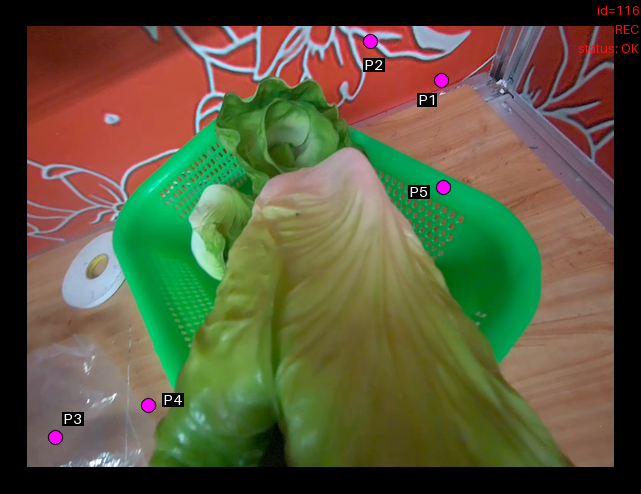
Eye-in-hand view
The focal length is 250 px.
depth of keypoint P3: 11.4 inches
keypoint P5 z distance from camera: 8.3 inches
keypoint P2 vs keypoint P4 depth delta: 1.9 inches
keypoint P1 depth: 15.9 inches
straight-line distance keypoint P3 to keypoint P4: 5.1 inches
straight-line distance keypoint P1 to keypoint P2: 5.8 inches
